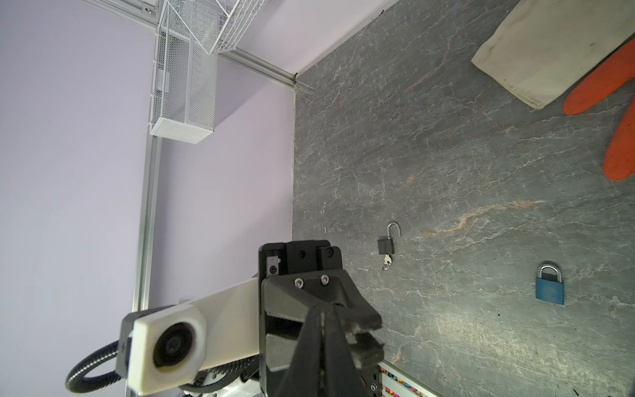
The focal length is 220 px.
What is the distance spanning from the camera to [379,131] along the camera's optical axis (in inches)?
19.54

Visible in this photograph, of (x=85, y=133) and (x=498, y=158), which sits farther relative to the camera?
(x=85, y=133)

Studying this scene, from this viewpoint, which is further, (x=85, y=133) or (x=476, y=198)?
(x=85, y=133)

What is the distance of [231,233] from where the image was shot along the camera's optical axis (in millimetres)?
654

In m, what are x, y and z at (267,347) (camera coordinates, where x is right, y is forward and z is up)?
(-0.037, 0.153, -0.101)

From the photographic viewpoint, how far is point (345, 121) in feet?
1.895

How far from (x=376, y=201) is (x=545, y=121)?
0.284 metres

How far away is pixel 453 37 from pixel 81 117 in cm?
76.6

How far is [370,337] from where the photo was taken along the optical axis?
0.389 ft

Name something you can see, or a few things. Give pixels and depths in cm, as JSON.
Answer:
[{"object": "black padlock", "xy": [385, 245], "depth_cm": 46.0}]

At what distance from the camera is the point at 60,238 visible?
1.491ft

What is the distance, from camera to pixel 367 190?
511mm

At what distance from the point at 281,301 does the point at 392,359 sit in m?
0.416

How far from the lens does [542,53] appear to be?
0.295 metres

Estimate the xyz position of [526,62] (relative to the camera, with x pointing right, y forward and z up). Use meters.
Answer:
(0.284, 0.307, 0.166)

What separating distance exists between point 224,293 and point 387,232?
366mm

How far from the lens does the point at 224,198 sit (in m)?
0.650
